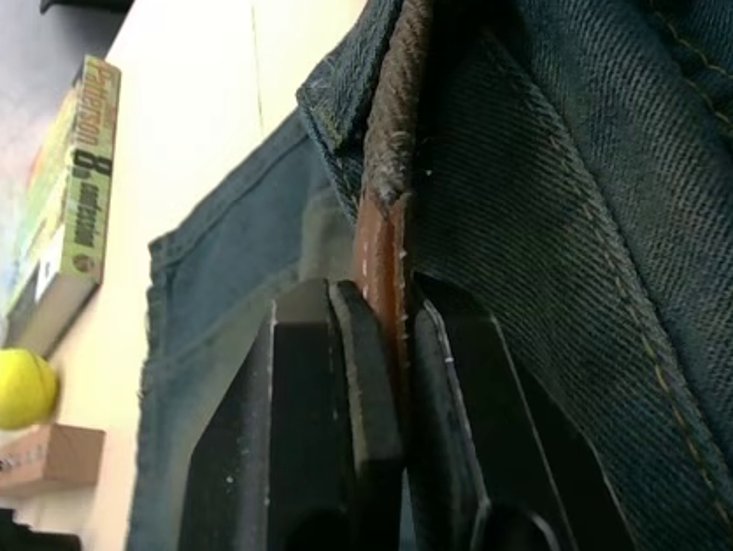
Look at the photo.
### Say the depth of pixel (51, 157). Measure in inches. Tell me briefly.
Its depth is about 25.4 in.

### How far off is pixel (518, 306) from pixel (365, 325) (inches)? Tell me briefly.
Around 1.6 in, point to point.

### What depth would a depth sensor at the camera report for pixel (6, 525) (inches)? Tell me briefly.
Around 14.9 in.

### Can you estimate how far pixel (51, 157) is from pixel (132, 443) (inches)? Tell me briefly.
14.9 in or so.

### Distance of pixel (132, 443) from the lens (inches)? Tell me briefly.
The camera is 15.0 in from pixel (132, 443).

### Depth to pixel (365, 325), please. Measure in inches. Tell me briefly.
Maybe 3.0 in.

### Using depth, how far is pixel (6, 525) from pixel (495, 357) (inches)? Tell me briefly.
Somewhere around 15.8 in.

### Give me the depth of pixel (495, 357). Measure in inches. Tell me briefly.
2.8 in or so.

